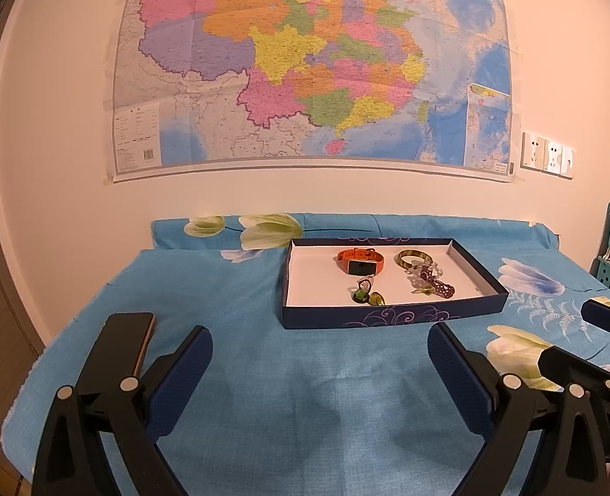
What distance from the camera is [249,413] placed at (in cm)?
19.2

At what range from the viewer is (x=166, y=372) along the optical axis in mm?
73

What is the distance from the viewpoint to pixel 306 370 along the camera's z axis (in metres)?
0.239

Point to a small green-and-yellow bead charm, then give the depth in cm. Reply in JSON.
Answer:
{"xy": [367, 296], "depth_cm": 33.9}

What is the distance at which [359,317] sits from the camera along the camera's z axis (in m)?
0.286

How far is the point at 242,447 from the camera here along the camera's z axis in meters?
0.161

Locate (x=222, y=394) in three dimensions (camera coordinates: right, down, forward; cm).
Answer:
(-7.5, 13.1, 20.8)

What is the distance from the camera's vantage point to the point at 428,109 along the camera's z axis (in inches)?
17.17

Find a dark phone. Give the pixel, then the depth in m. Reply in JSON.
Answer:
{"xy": [137, 340], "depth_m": 0.248}

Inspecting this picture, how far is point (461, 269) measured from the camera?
40.1 cm

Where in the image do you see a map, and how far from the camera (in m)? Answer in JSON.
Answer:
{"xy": [317, 69], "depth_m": 0.414}

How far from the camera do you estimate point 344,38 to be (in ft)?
1.256

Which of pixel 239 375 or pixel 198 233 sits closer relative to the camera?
pixel 239 375

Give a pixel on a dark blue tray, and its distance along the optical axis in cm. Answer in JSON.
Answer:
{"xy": [387, 318], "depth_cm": 28.7}

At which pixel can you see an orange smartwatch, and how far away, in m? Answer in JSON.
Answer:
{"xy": [360, 262], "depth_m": 0.385}

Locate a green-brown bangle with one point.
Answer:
[414,258]

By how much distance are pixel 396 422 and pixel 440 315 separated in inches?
6.07

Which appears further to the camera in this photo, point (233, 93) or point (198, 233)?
point (198, 233)

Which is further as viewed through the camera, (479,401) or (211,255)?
(211,255)

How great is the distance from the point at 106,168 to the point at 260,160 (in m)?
0.388

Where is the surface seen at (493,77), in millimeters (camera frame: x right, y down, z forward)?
(409, -380, 389)

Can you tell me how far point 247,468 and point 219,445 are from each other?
3.0 cm

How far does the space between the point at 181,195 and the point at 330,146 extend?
32.1 centimetres
